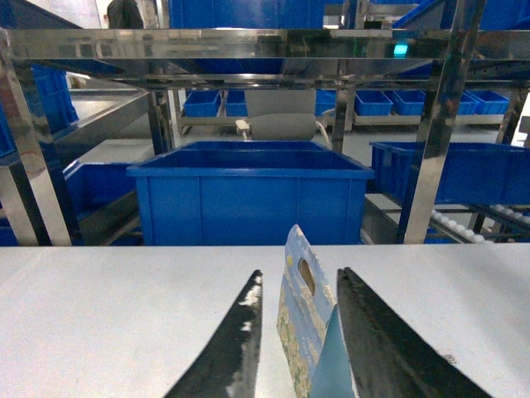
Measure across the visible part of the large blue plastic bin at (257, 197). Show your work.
True size ≈ 43.9 cm
Opposite edges: (138, 197), (363, 197)
Size in the image = 363 - 138 = 225 px
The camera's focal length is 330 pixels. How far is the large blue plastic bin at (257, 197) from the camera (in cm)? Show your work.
Distance = focal length · true size / size in the image = 330 · 43.9 / 225 = 64.4 cm
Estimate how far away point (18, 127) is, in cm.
51.3
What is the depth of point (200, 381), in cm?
6.1
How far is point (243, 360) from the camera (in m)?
0.066
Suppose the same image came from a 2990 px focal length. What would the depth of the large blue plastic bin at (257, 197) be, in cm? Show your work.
Distance = focal length · true size / size in the image = 2990 · 43.9 / 225 = 583.4 cm
